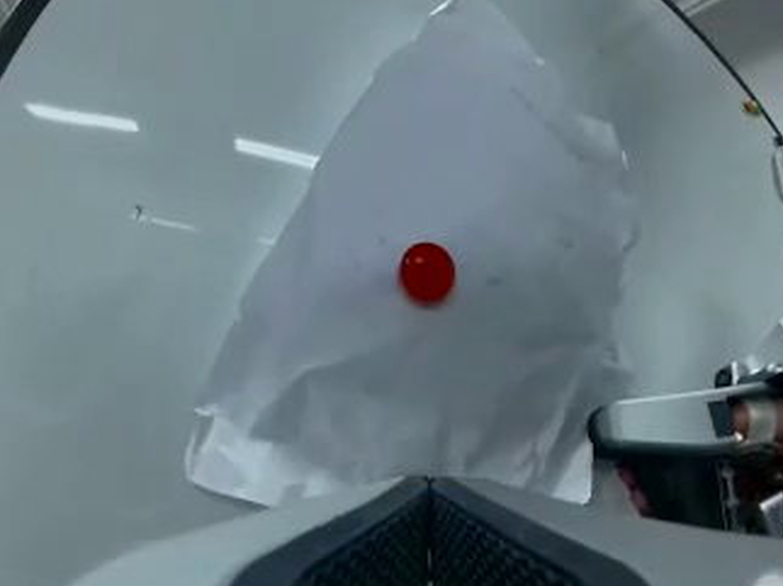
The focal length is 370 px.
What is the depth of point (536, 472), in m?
0.186
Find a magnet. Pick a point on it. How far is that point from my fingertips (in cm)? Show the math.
Where the fingertips would meet: at (452, 469), depth ≈ 11.0 cm
Magnet: at (424, 271), depth ≈ 18.5 cm
Ahead = object depth - fingertip depth = 18.5 - 11.0 = 7.5 cm
Right of the fingertips ≈ -1.0 cm
Down from the fingertips ≈ -6.9 cm
Straight-line distance = √(ahead² + right² + down²) = √(7.5² + (-1.0)² + (-6.9)²) = 10.2 cm
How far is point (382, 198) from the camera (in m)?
0.182
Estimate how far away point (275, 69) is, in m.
0.168
